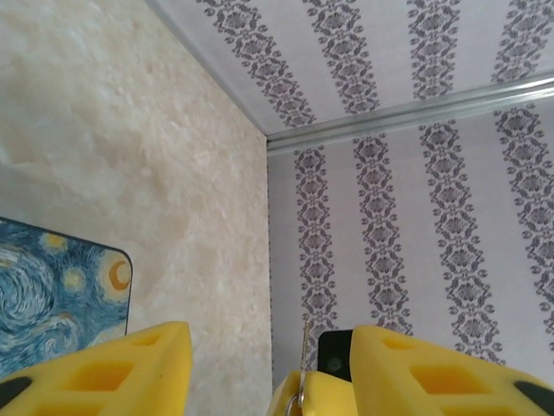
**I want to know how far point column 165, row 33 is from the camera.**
48.1 centimeters

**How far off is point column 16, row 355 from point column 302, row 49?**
56.3 centimeters

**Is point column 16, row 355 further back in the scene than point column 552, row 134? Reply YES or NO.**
NO

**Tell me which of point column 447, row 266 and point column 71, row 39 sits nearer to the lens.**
Point column 71, row 39

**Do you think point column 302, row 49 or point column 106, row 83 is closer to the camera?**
Point column 106, row 83

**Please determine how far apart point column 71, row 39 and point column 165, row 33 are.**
17.2 centimeters

